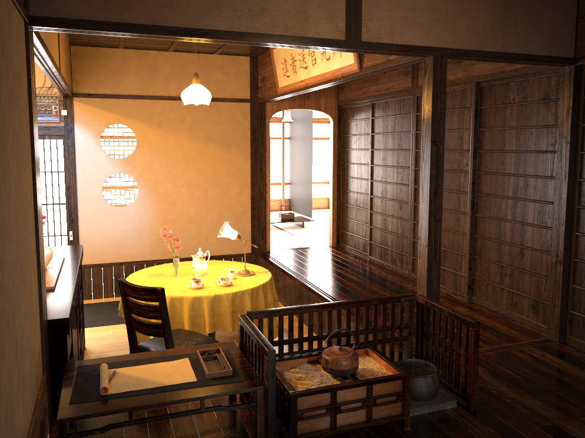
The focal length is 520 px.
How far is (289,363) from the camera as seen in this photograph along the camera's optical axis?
9.28 feet

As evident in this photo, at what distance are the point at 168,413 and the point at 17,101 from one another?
1.76 m

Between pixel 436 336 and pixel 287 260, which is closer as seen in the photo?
pixel 436 336

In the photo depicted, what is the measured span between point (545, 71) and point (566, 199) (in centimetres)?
99

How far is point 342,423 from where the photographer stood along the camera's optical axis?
2.57 meters

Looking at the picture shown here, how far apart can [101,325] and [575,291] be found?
14.5 feet

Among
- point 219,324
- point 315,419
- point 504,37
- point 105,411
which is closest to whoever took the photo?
point 105,411

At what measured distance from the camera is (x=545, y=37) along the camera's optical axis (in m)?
3.49

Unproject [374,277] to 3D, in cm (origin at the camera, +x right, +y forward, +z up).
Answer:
(89, 575, -64)

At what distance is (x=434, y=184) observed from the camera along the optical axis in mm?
3326

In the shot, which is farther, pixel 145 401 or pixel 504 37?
pixel 504 37

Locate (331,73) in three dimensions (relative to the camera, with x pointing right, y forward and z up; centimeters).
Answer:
(34, 459, 129)

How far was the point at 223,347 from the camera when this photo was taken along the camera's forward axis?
289cm

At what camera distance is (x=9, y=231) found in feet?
5.95

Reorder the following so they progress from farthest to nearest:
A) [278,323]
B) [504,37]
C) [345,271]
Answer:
1. [345,271]
2. [504,37]
3. [278,323]

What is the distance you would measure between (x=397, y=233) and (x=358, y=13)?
3.35 metres

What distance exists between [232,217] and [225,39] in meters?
4.28

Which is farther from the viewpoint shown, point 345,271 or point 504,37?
point 345,271

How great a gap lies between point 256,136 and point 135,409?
197 inches

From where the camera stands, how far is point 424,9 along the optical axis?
3147 mm

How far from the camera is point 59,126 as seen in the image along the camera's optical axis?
19.9 feet

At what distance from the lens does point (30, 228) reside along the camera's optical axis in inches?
92.5

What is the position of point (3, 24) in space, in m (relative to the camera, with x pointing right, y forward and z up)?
(-1.02, 1.83, 0.69)
